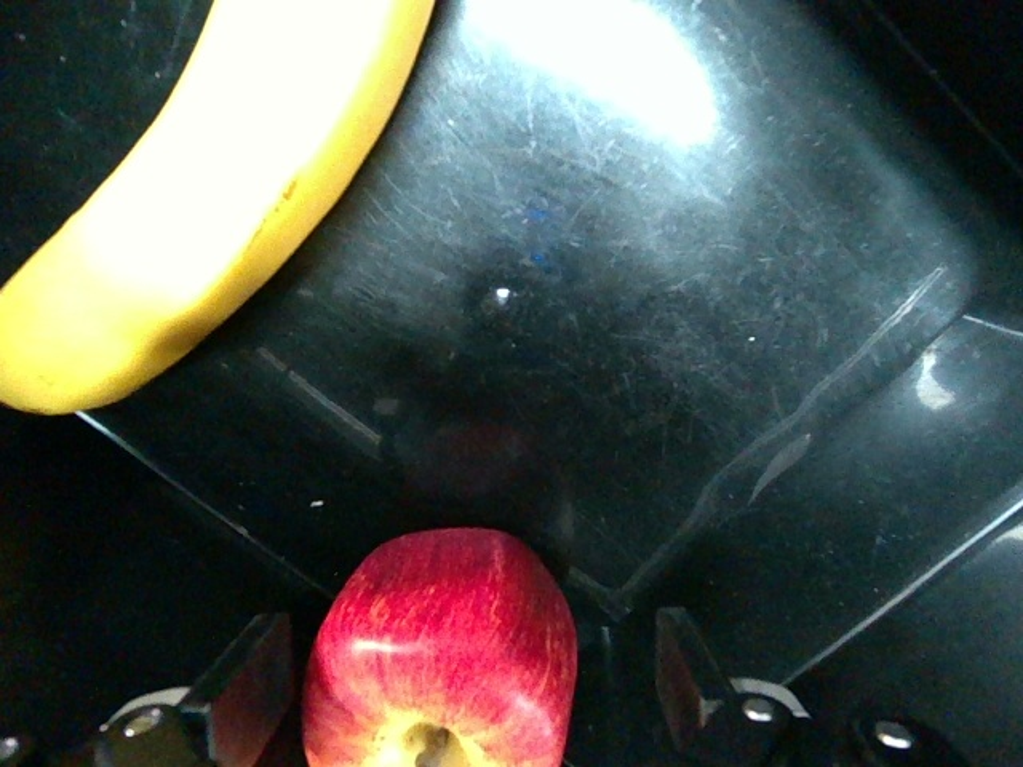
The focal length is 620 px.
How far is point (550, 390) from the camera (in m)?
0.177
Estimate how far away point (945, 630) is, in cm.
17.8
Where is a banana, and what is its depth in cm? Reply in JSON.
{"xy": [206, 206], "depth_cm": 12.8}
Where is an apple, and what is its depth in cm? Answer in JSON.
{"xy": [441, 655], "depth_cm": 13.8}
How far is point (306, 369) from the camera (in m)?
0.179
